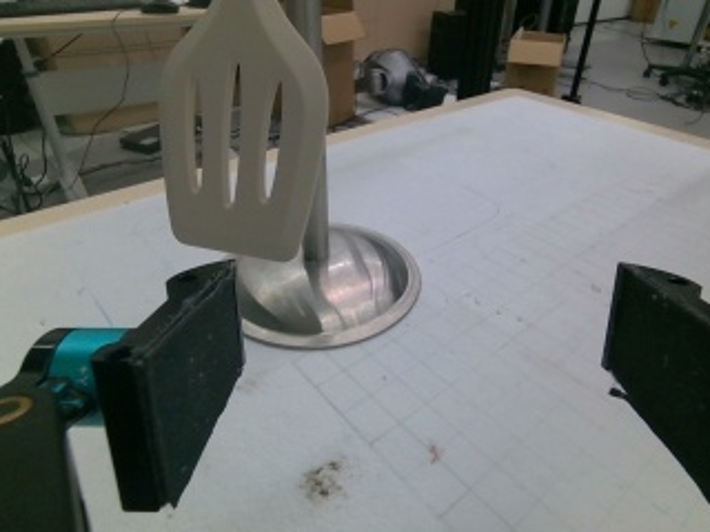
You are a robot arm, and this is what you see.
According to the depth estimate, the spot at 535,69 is two hundred sixty-eight centimetres from the camera.
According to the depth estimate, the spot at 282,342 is twenty-nine centimetres from the camera.
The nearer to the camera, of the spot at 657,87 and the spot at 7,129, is the spot at 7,129.
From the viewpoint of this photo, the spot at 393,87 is two hundred fifty-seven centimetres away.
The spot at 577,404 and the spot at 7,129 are two hundred sixty-eight centimetres apart.
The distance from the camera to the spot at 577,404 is twenty-five centimetres.
